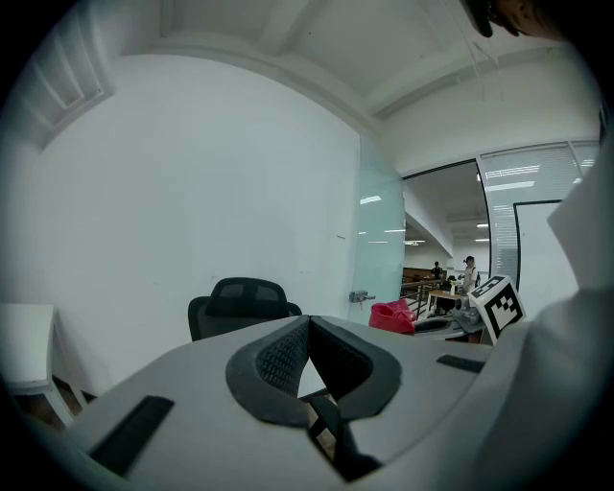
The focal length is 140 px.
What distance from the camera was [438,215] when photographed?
328.8 centimetres

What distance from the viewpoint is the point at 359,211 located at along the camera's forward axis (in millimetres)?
1132

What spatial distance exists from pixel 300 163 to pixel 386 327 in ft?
3.210

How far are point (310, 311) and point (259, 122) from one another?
49.76 inches

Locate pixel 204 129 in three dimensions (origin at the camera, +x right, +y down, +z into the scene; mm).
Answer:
(-564, -633, 566)

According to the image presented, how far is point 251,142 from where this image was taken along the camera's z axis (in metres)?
0.713

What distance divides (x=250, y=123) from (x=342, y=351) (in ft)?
3.585

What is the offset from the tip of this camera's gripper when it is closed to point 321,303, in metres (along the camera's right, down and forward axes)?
(0.088, 0.345, 0.831)

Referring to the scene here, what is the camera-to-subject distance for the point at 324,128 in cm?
100.3

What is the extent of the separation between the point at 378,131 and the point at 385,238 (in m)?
1.776

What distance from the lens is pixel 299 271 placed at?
0.863 metres

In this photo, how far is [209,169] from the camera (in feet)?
1.985

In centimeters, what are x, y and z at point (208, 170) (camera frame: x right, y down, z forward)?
(-50.2, -38.0, 60.2)

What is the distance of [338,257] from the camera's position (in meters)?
1.028

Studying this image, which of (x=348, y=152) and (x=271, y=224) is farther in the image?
(x=348, y=152)

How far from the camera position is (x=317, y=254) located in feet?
3.062

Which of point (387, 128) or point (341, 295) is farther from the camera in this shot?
point (387, 128)

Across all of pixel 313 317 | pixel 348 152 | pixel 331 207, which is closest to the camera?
pixel 313 317

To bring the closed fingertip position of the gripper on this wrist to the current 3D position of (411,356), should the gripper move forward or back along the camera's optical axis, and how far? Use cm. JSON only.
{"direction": "back", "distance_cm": 6.1}

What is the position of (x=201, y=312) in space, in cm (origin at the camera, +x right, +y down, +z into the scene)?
(-47.2, 30.0, 52.8)

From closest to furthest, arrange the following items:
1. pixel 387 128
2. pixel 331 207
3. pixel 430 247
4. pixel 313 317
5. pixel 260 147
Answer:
pixel 313 317, pixel 260 147, pixel 331 207, pixel 387 128, pixel 430 247

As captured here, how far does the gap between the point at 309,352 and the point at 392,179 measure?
1830 mm

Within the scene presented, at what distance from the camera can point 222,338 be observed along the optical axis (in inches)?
2.73

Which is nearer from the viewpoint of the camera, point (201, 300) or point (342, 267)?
point (201, 300)

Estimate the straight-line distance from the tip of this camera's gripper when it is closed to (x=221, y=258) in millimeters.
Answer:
682

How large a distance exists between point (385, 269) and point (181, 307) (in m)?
1.470

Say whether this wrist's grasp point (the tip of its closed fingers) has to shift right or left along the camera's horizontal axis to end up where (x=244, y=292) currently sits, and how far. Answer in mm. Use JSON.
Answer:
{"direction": "left", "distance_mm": 282}
